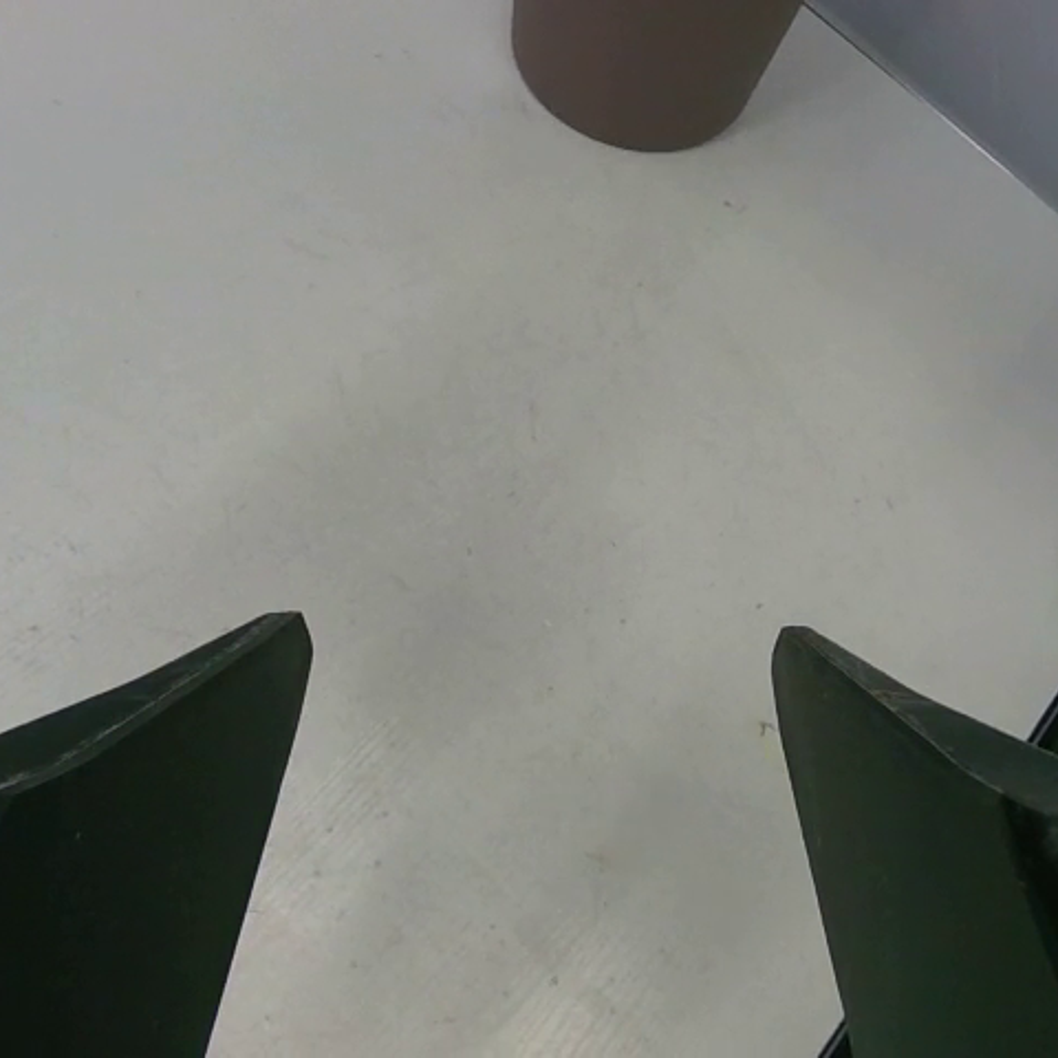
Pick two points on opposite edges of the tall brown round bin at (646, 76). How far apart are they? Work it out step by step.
Physical size ≈ 13.6 cm
Edges: (523, 76), (759, 76)
Apparent size = 759 - 523 = 236 px
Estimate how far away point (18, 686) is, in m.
0.36
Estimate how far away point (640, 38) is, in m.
0.43
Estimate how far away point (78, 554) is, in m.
0.39
